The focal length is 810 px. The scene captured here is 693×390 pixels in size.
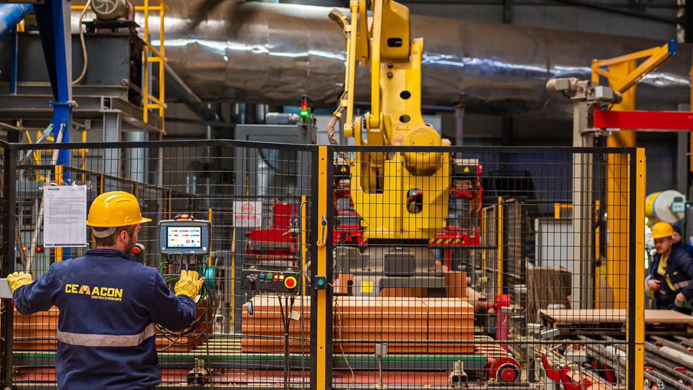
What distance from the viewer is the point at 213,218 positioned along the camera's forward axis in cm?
1246

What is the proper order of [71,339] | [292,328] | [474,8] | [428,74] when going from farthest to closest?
[474,8], [428,74], [292,328], [71,339]

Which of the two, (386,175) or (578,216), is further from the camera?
(578,216)

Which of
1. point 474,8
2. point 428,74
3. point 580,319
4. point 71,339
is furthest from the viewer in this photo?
point 474,8

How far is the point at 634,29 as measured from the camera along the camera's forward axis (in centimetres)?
2131

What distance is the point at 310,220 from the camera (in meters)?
4.53

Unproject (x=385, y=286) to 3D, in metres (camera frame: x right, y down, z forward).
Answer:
(0.26, 0.60, 5.31)

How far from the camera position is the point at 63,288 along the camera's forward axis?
394 cm

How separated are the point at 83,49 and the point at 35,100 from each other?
0.74m

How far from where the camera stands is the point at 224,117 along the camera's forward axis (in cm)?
1990

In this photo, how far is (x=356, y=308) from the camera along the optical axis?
15.2 feet

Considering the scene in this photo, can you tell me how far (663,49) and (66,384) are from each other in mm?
7952

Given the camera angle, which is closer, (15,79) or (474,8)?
(15,79)

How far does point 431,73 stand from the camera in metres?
14.1

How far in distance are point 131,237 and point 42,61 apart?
220 inches

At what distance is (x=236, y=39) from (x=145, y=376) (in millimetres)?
9883

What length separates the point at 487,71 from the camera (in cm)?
1425

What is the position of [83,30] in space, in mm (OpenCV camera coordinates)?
(-2935, -1835, 9413)

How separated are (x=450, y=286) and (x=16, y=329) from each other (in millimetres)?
3038

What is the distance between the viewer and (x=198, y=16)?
1328 cm

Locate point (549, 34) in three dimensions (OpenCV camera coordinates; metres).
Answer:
(3.75, -2.97, 14.93)

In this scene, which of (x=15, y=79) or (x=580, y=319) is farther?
(x=15, y=79)

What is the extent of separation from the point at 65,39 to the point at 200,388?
4.24 metres
